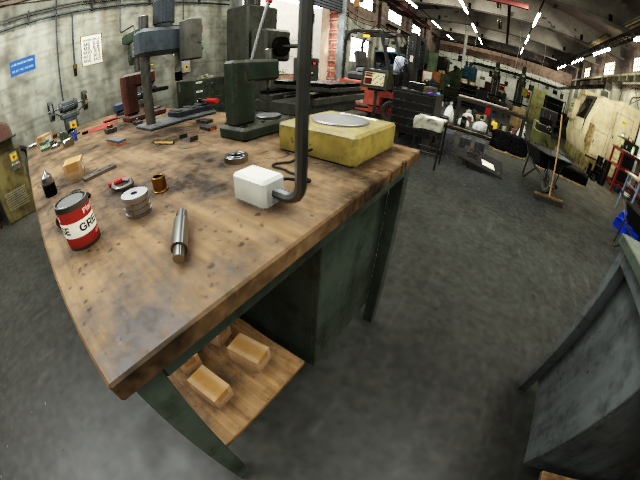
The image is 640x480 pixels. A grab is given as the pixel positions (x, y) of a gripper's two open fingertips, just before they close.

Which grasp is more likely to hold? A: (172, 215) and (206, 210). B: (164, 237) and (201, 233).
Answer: B

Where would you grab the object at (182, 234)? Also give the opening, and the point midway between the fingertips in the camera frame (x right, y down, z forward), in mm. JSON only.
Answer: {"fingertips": [[169, 239], [195, 234]], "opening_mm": 46, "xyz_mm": [-229, -5, 442]}

